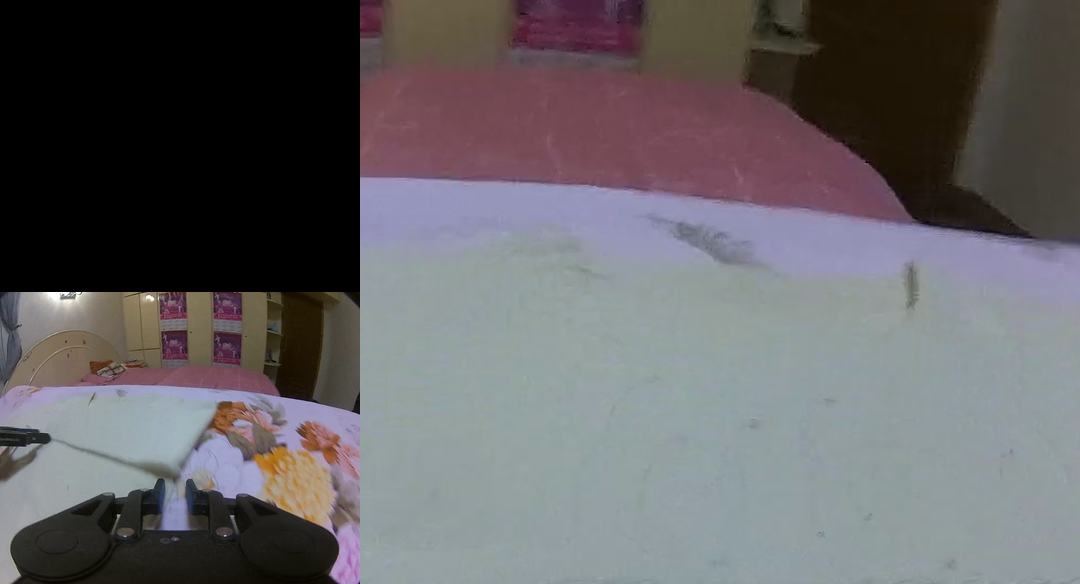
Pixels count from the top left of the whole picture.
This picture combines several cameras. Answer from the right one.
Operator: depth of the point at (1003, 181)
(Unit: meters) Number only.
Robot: 3.53
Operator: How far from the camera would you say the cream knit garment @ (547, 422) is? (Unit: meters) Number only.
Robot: 0.21
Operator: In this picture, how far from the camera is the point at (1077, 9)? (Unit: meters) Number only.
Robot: 2.98
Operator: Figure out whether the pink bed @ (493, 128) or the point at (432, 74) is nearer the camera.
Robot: pink bed @ (493, 128)
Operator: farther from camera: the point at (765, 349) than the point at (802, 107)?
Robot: no
